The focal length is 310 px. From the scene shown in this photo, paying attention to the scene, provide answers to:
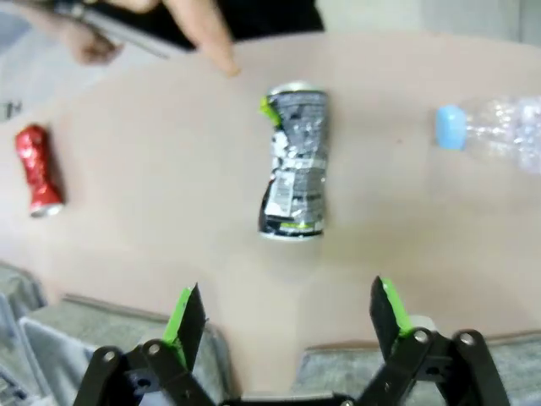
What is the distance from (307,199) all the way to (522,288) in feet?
0.714

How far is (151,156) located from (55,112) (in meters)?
0.204

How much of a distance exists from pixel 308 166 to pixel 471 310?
19.4 cm

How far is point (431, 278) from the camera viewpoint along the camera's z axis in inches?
9.18

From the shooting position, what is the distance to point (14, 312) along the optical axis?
34.7 centimetres

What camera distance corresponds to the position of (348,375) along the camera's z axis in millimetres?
219

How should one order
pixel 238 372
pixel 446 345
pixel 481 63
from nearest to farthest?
1. pixel 446 345
2. pixel 481 63
3. pixel 238 372

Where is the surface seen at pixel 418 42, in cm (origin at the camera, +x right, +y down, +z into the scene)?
(12.4, -13.9, 21.0)

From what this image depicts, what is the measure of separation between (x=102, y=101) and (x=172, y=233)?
18.2 cm

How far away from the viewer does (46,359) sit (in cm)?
33.4

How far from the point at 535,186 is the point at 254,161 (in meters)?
0.253

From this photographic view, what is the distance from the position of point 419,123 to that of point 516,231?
0.127 metres

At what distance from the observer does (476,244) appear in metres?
0.218

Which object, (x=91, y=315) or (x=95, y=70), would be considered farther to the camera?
(x=95, y=70)

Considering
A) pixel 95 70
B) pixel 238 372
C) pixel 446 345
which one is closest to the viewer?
pixel 446 345

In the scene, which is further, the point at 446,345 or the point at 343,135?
the point at 343,135

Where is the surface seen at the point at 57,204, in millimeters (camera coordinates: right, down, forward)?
(-276, -8, 339)

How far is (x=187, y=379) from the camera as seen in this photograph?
80mm

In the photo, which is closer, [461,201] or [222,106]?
[461,201]

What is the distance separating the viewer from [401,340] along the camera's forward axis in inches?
3.68

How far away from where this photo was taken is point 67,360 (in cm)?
37.1

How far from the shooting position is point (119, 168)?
0.317 metres

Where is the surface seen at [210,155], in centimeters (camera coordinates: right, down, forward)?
(-5.5, -5.1, 28.0)
